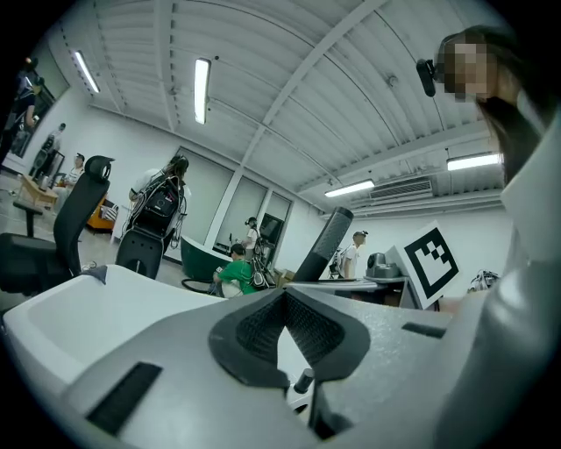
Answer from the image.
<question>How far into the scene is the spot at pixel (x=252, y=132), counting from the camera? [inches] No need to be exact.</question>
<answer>89 in.</answer>
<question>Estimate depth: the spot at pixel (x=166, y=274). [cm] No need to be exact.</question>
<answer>169 cm.</answer>
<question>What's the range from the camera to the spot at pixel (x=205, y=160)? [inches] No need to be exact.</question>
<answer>113 in.</answer>
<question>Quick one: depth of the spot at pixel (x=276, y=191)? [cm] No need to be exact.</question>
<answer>372 cm.</answer>
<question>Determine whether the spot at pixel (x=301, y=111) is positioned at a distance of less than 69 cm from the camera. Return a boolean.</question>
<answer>False</answer>
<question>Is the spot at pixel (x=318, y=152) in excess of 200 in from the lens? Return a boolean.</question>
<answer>False</answer>
